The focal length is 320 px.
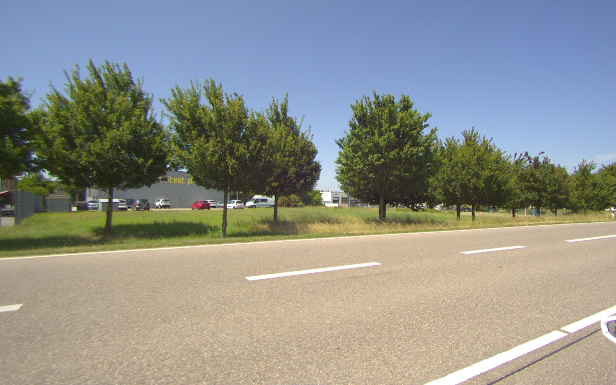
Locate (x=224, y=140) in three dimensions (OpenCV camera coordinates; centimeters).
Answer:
(-349, -213, 1289)

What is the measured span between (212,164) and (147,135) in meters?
6.86

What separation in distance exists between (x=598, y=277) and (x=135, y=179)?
60.6 feet

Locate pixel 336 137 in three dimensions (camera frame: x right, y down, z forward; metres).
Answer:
(1.71, -3.63, 20.88)

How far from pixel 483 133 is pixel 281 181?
16939 mm

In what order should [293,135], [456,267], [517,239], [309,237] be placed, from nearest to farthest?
[456,267]
[309,237]
[517,239]
[293,135]

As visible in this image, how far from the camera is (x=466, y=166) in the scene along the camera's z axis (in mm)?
23902

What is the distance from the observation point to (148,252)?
24.6 ft

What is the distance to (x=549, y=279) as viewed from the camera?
5.77 metres

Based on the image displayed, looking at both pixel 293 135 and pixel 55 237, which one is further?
pixel 293 135

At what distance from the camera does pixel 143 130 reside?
16.0 meters

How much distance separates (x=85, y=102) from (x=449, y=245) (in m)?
16.7

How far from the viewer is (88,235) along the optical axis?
15.2 m

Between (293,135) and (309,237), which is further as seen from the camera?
(293,135)

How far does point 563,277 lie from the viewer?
5902 mm

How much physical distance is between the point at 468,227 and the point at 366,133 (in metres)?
7.26

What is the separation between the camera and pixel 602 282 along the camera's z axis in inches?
221

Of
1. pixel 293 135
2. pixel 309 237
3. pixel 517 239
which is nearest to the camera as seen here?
pixel 309 237

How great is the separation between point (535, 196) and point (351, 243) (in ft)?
96.3

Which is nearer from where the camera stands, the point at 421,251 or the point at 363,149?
the point at 421,251

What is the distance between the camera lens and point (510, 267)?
21.8 feet

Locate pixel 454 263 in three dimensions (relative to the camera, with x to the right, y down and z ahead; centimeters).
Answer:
(316, 144, 692)

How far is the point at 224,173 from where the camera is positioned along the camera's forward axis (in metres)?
13.3
